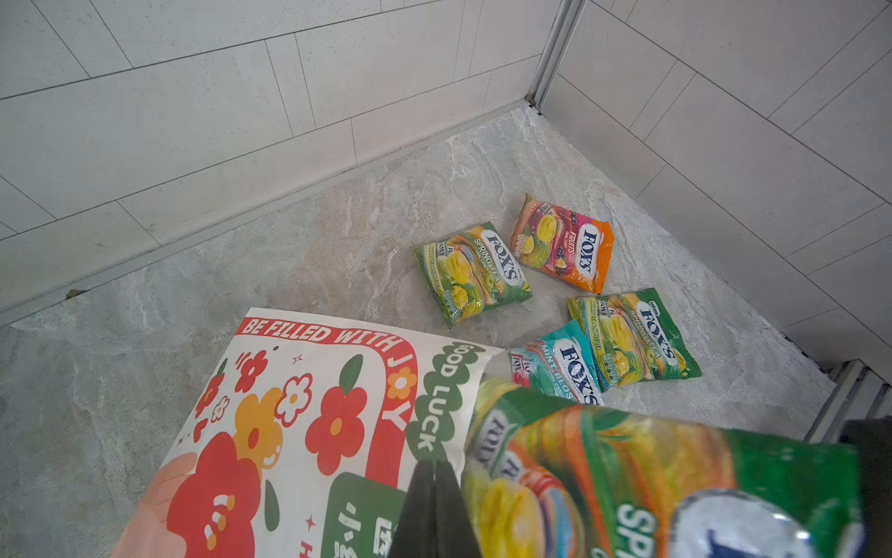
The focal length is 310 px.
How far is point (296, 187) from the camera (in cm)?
53.2
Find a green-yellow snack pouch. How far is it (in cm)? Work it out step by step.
Position in the image: (475, 277)
Edges: (458, 234), (486, 309)
Apparent size = sqrt((486 - 458)^2 + (309 - 234)^2) = 80 px
Real size ≈ 11.7 cm
Distance from the camera = focal length * real size / apparent size = 310 * 11.7 / 80 = 45.3 cm
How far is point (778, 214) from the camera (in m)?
0.50
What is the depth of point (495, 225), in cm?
53.7
